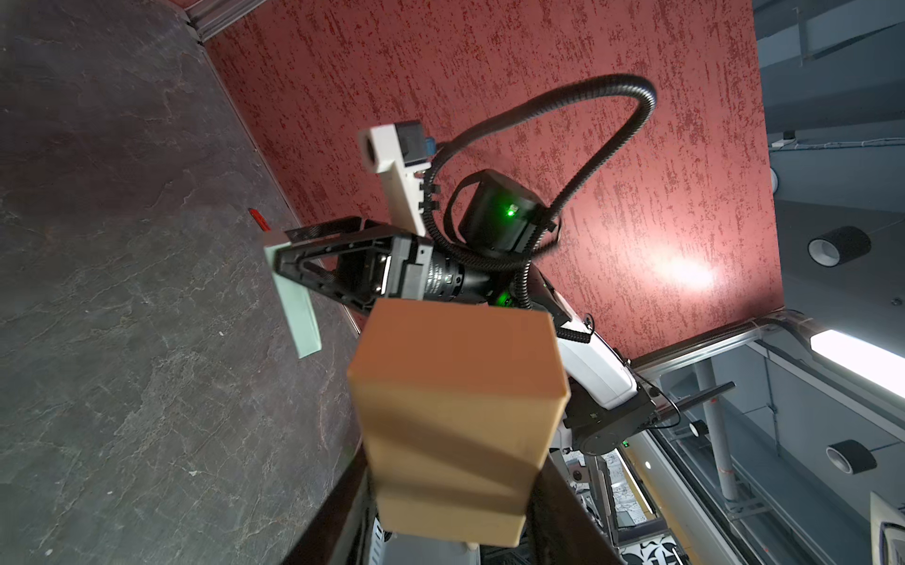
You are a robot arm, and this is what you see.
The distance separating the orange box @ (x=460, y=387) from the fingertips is 0.040 metres.
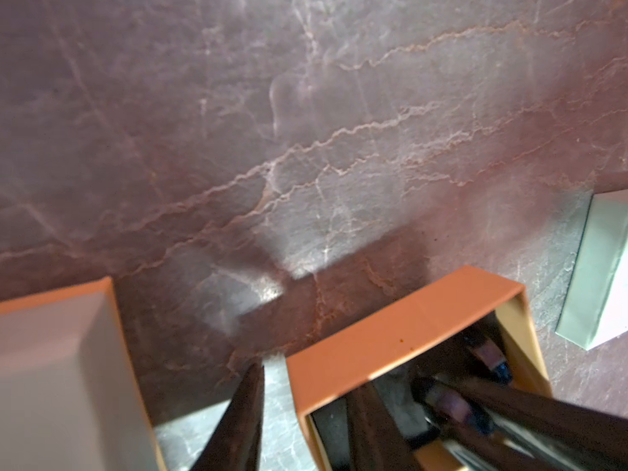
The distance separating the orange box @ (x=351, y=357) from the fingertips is 0.019 metres.
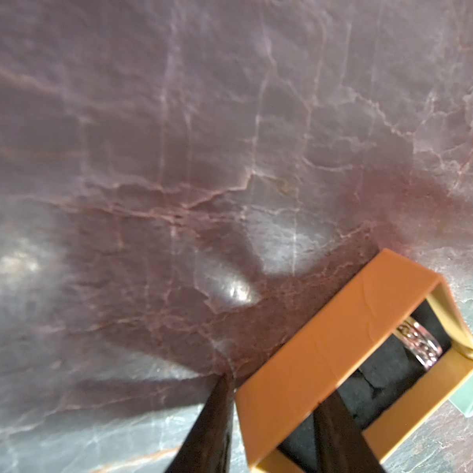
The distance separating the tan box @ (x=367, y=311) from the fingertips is 0.042 metres.
